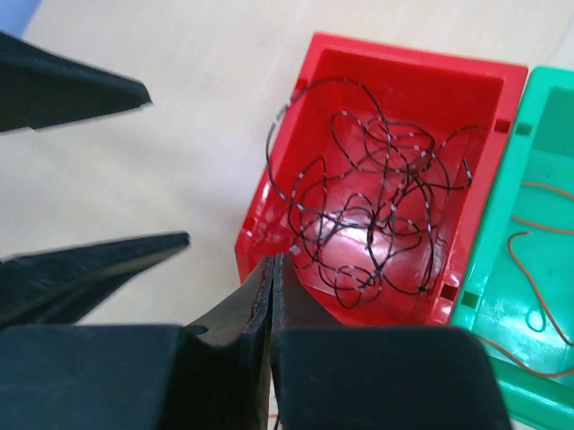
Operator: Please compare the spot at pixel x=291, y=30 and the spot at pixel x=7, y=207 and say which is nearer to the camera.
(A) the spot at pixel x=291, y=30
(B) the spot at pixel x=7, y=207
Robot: A
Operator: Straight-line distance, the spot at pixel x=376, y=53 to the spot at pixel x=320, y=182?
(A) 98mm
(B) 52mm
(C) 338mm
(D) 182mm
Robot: A
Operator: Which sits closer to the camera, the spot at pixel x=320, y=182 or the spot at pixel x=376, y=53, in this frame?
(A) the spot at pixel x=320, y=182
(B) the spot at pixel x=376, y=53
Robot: B
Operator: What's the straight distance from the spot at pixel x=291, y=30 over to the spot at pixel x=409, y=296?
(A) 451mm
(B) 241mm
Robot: B
